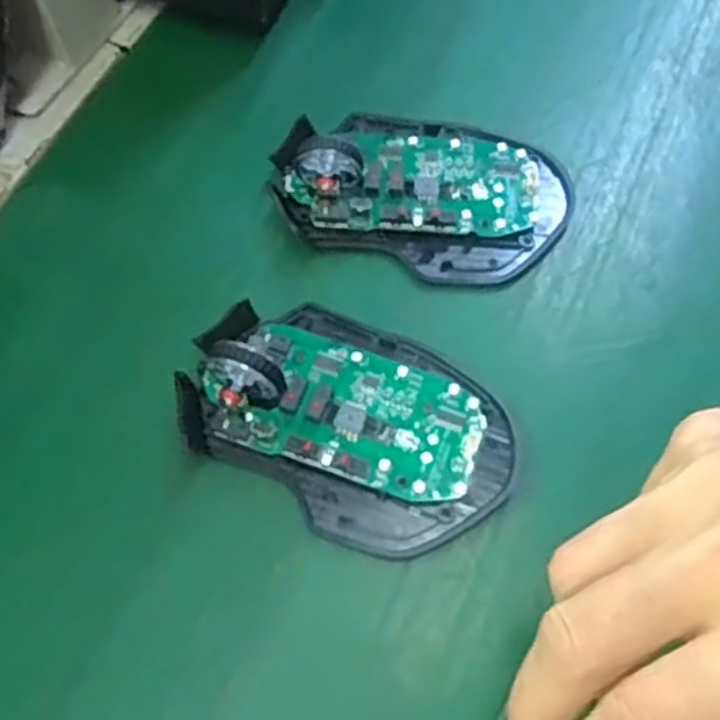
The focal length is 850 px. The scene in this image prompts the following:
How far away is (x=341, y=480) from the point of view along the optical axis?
0.950 ft

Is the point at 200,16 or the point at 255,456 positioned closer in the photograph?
the point at 255,456

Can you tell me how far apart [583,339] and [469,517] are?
0.083 m

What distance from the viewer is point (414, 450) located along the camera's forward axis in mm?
291

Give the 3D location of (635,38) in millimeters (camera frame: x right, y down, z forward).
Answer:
(130, -152, 389)

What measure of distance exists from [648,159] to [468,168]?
80 mm

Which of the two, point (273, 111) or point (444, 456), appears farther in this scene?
point (273, 111)

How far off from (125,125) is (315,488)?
0.623ft

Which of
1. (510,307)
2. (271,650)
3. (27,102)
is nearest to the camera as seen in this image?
(271,650)

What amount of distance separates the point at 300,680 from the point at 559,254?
0.182 metres

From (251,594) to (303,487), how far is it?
3.8cm

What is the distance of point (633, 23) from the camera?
0.392 m

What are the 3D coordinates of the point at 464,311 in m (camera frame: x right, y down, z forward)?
(0.040, -0.019, 0.326)

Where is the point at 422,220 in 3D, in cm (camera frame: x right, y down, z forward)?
(2.4, -5.5, 32.8)

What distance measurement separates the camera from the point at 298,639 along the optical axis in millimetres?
286

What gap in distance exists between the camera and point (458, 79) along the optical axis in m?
0.378

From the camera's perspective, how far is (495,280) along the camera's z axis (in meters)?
0.329

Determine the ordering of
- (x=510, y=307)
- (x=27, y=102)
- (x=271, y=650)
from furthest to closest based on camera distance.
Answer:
(x=27, y=102)
(x=510, y=307)
(x=271, y=650)

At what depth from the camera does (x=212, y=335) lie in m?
0.308

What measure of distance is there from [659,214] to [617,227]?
2.1 centimetres

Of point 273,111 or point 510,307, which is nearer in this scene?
point 510,307

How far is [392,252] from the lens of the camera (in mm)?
332

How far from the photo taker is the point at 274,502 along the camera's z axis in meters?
0.291
